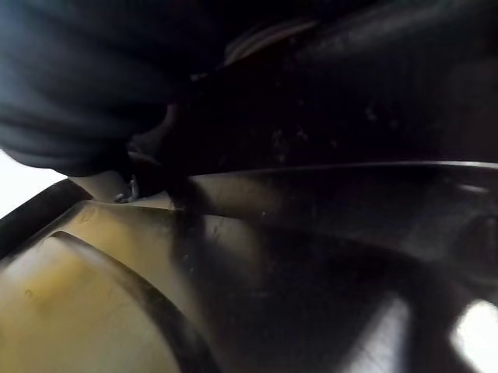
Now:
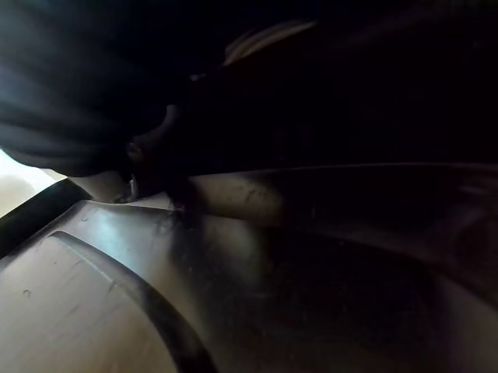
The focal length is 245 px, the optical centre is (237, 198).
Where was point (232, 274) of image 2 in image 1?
on the gripper
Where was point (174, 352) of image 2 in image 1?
on the gripper
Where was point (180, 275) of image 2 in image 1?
on the gripper
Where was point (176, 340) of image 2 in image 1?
on the gripper
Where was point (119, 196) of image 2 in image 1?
on the gripper
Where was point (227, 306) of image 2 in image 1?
on the gripper
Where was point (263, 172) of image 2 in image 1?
on the gripper
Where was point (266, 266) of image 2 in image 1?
on the gripper
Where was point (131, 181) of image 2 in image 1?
on the gripper
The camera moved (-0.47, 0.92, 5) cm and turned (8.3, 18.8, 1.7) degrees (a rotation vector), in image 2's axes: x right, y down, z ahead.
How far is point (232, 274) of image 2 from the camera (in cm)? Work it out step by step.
In image 1: it moves with the camera, so can't triangulate
Depth by eye: about 7.8 cm
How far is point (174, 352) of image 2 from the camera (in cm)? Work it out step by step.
In image 1: it moves with the camera, so can't triangulate
Depth by eye: about 6.6 cm
